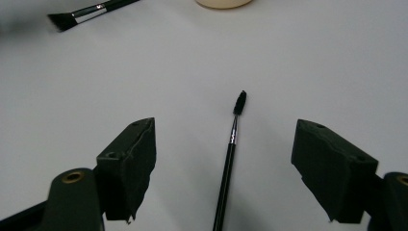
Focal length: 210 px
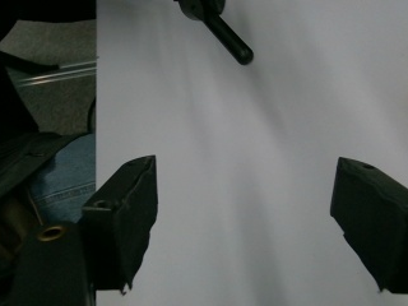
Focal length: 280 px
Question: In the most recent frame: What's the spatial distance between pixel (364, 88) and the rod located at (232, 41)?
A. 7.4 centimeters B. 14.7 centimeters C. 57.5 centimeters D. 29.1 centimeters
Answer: B

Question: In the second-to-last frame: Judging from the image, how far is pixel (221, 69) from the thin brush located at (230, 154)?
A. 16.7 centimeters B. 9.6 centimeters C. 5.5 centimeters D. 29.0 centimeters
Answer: B

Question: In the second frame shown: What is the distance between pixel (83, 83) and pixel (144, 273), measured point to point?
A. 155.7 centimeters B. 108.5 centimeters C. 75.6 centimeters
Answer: B

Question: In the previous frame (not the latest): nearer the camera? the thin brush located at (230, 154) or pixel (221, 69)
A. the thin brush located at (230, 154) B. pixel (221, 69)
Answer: A

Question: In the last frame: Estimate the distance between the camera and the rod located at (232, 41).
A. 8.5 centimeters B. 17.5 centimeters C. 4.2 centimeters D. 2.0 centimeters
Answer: B

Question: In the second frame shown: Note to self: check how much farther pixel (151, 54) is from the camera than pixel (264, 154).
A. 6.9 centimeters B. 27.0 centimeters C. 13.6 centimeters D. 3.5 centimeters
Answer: A

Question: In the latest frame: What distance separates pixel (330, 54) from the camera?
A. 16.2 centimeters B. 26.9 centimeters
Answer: B

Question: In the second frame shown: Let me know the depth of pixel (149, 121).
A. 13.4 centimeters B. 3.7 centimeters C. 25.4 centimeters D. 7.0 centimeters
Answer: C

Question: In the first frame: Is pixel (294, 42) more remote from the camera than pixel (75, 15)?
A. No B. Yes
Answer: A

